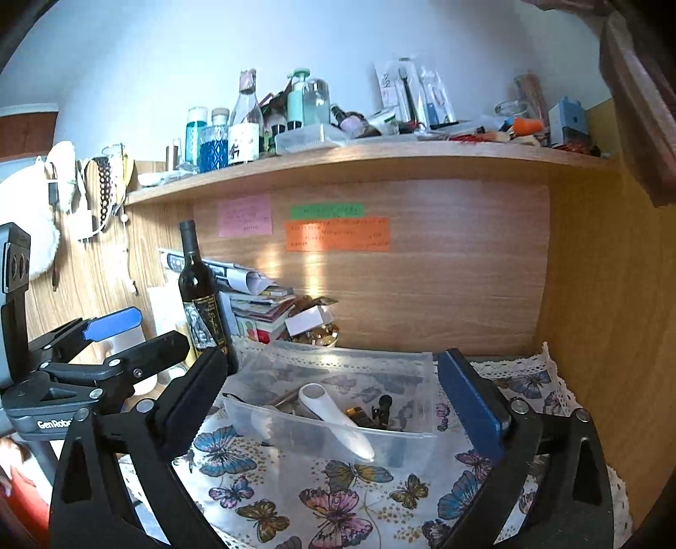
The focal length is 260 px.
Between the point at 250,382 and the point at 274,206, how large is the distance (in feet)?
1.112

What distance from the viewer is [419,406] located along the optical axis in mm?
341

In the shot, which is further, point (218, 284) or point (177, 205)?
point (177, 205)

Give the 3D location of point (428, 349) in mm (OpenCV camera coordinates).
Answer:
(194, 140, 487)

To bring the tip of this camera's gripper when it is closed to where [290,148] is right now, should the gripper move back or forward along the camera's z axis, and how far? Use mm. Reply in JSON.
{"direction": "forward", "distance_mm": 107}

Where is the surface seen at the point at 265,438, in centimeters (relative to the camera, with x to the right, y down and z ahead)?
(-8.4, 20.1, 28.1)

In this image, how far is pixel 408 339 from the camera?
495 millimetres

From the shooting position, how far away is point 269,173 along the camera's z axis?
28.1 centimetres

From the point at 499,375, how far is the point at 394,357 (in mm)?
202

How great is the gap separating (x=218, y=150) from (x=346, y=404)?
0.420m

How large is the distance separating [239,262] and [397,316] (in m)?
0.363

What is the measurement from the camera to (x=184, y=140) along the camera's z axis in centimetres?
40.0

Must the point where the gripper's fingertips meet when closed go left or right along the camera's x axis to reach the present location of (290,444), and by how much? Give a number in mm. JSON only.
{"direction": "left", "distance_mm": 51}

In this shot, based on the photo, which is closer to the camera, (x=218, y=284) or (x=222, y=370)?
(x=222, y=370)

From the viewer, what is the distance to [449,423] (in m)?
0.294

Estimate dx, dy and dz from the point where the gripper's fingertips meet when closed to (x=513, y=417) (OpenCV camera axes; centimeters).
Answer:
(5.4, 0.5, -7.2)

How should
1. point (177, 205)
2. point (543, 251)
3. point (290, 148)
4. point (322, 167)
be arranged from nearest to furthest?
point (290, 148), point (322, 167), point (543, 251), point (177, 205)

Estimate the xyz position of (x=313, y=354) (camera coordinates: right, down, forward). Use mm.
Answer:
(-33, 130, 448)

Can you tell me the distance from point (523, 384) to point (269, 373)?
443mm

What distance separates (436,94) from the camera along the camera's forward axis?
327 mm

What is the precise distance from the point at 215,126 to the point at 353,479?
504 millimetres

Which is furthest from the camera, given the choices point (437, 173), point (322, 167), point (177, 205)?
point (177, 205)

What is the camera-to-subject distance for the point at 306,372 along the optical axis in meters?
0.443

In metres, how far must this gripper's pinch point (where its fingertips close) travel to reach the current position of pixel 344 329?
0.408

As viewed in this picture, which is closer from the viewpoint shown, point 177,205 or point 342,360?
point 342,360

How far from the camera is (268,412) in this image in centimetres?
25.6

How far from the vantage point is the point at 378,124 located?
0.210m
